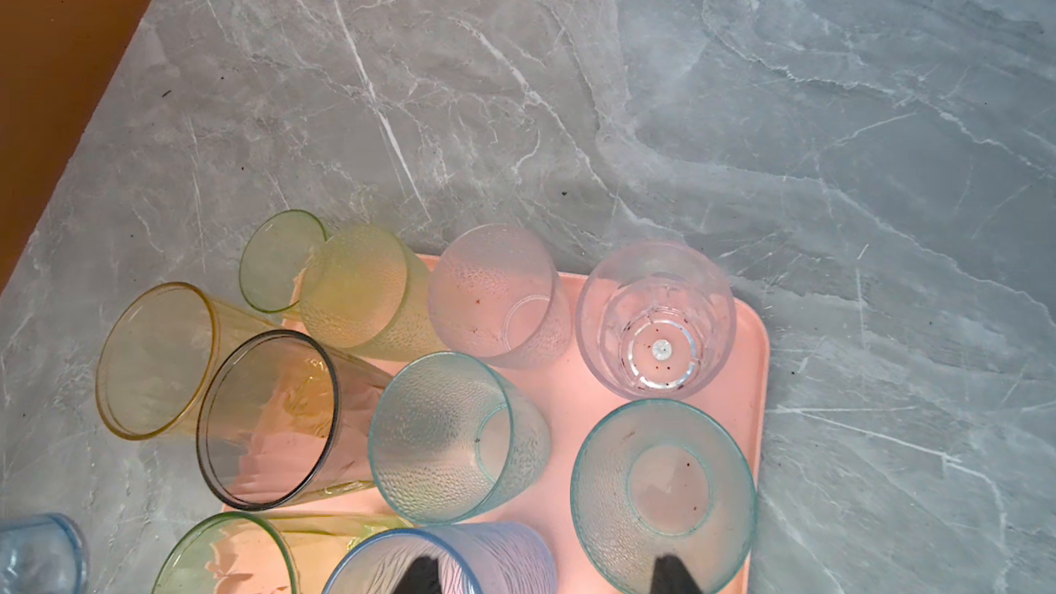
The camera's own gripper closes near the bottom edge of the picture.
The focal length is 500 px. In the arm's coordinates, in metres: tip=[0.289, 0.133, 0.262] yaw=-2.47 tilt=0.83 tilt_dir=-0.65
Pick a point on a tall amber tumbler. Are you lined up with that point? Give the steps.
Tall amber tumbler: pixel (175, 336)
Spot straight below the gripper: (637, 530)
Offset right in the image ≈ -0.259 m
Offset up in the image ≈ 0.091 m
Image right, in the arm's axes = (cos(yaw), sin(yaw)) = (cos(-2.47), sin(-2.47)) = (-0.783, -0.622)
Image up, in the arm's axes = (-sin(yaw), cos(yaw)) = (0.622, -0.783)
Move = offset right · image right + offset up · image up = -0.259 · (-0.783, -0.622) + 0.091 · (0.622, -0.783) = (0.259, 0.090) m
New position = tip + move = (0.289, 0.133) + (0.259, 0.090) = (0.548, 0.223) m
Length of the move = √(0.259² + 0.090²) = 0.274 m
Lined up (within 0.02 m)? 0.274 ≥ 0.02, so no
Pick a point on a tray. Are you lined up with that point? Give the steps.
Tray: pixel (572, 398)
Spot straight below the gripper: (637, 530)
Offset right in the image ≈ -0.054 m
Offset up in the image ≈ 0.072 m
Image right, in the arm's axes = (cos(yaw), sin(yaw)) = (cos(-2.47), sin(-2.47)) = (-0.783, -0.622)
Image up, in the arm's axes = (-sin(yaw), cos(yaw)) = (0.622, -0.783)
Move = offset right · image right + offset up · image up = -0.054 · (-0.783, -0.622) + 0.072 · (0.622, -0.783) = (0.087, -0.023) m
New position = tip + move = (0.289, 0.133) + (0.087, -0.023) = (0.376, 0.110) m
Length of the move = √(0.087² + (-0.023)²) = 0.090 m
Lined up (within 0.02 m)? 0.090 ≥ 0.02, so no
